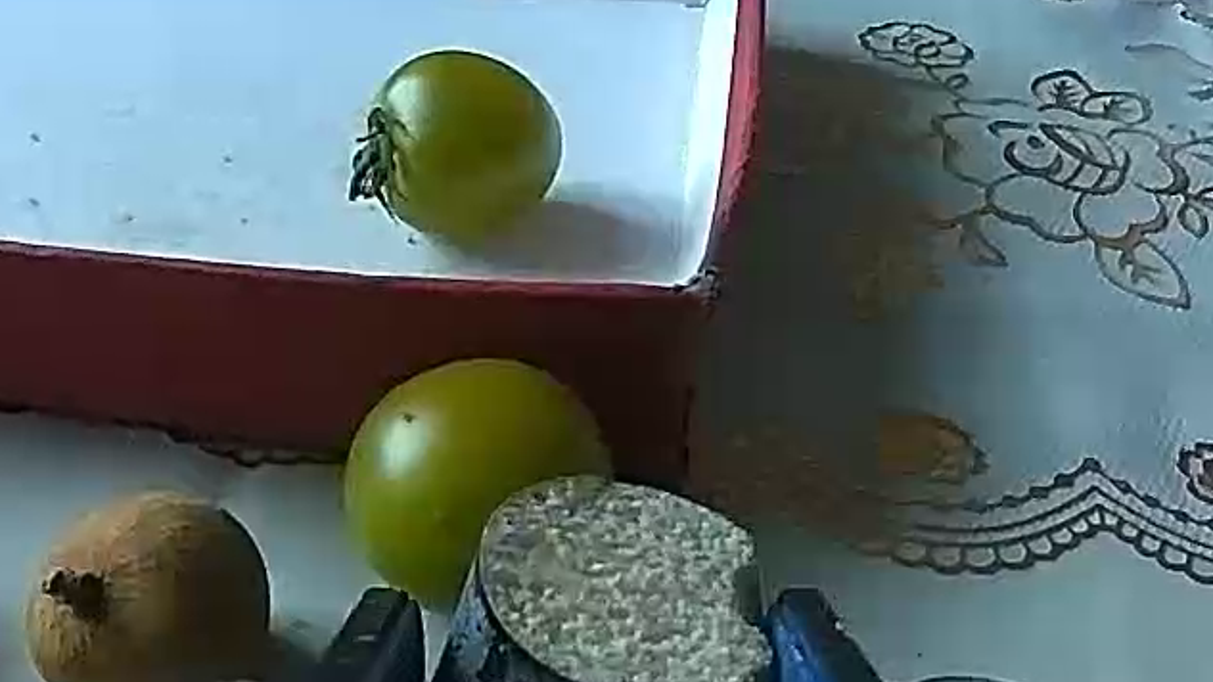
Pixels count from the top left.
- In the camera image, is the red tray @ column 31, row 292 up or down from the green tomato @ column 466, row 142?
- down
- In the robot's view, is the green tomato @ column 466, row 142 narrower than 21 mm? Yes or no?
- no
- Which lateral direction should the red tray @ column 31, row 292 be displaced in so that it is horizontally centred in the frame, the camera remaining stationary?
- right
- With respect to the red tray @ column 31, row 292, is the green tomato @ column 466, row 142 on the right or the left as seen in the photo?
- right
